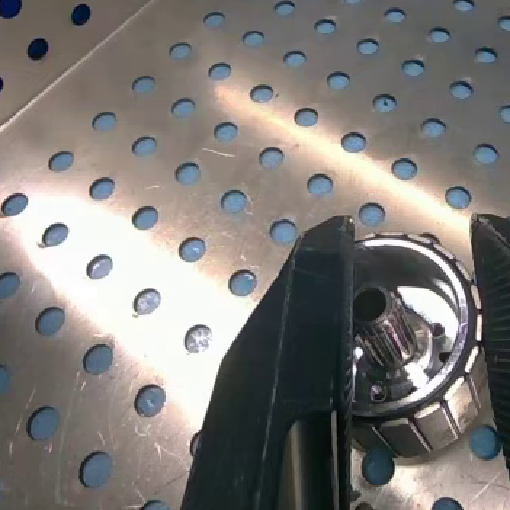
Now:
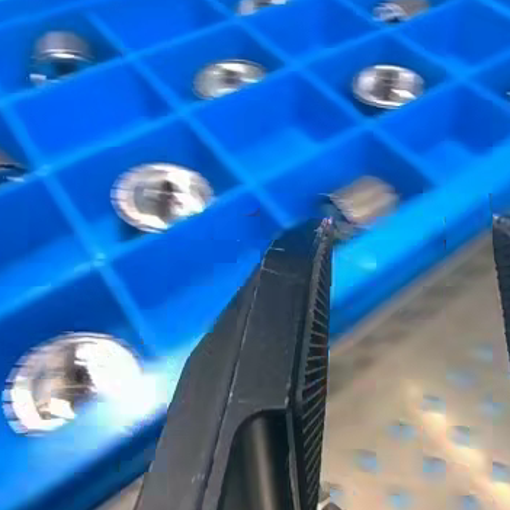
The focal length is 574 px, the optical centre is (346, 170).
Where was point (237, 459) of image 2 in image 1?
on the gripper
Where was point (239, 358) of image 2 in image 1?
on the gripper
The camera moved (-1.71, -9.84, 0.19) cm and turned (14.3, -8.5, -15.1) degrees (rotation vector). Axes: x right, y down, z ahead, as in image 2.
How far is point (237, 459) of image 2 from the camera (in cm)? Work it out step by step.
In image 1: it moves with the camera, so can't triangulate
Depth by eye ≈ 5.6 cm
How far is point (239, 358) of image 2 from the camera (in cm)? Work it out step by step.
In image 1: it moves with the camera, so can't triangulate
Depth by eye ≈ 6.4 cm
